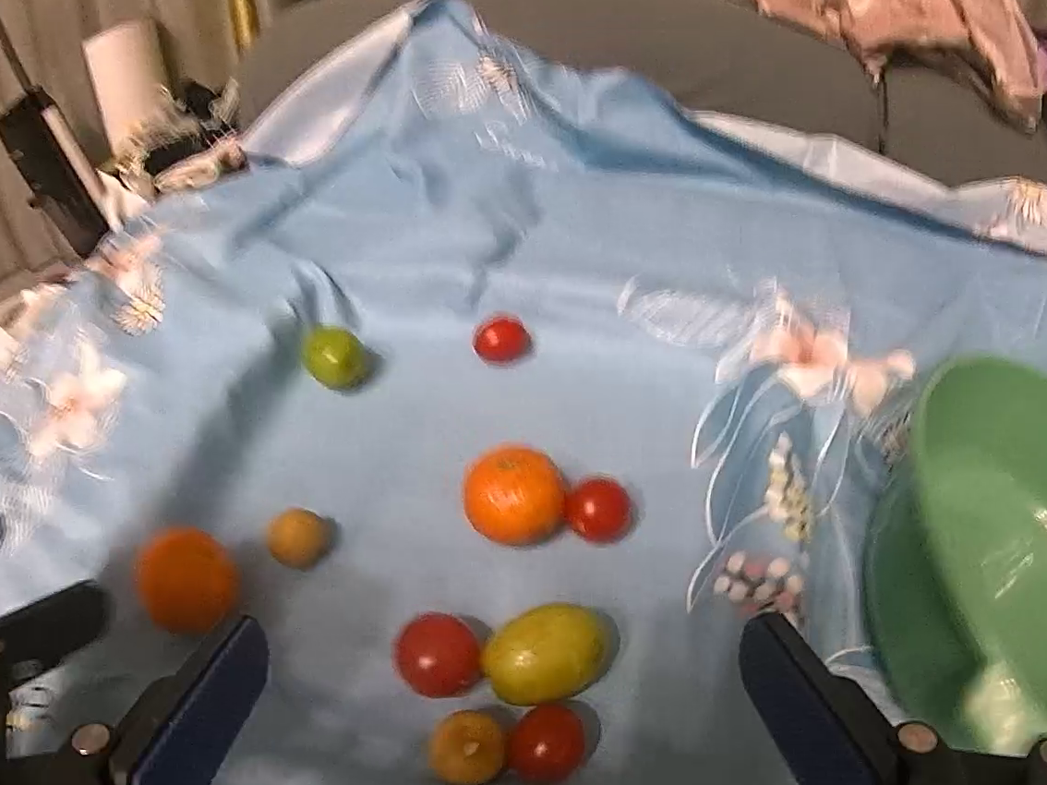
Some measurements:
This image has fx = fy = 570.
Which is wider in real life, the tomato @ (439, 658) or the small orange citrus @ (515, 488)? small orange citrus
Is the green fruit @ (546, 654) narrow enough to go between the gripper's fingers at their full opening of 0.03 metres? Return a boolean. false
To get to the green fruit @ (546, 654), does the small orange citrus need to travel up or down in the frame? down
